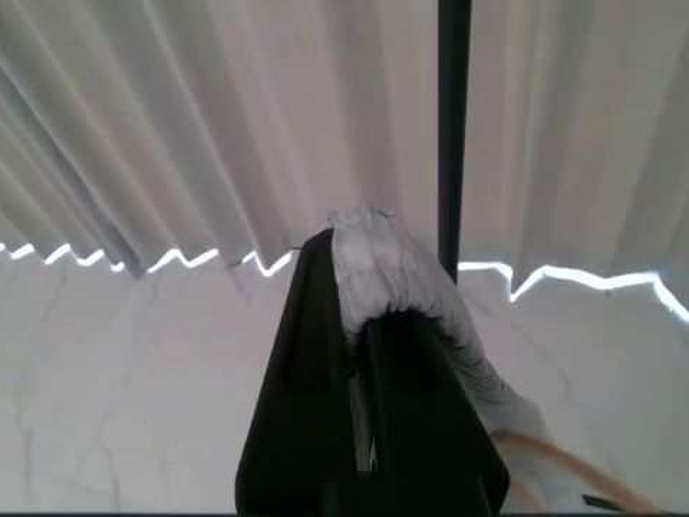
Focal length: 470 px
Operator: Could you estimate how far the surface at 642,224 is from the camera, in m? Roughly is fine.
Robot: 1.13
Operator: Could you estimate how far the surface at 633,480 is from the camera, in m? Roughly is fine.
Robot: 1.01
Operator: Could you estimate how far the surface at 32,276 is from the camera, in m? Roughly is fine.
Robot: 1.68
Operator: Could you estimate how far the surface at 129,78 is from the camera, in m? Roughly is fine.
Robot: 1.10
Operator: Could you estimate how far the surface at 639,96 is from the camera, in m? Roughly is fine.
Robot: 0.92
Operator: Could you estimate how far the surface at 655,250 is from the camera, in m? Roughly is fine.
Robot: 1.18
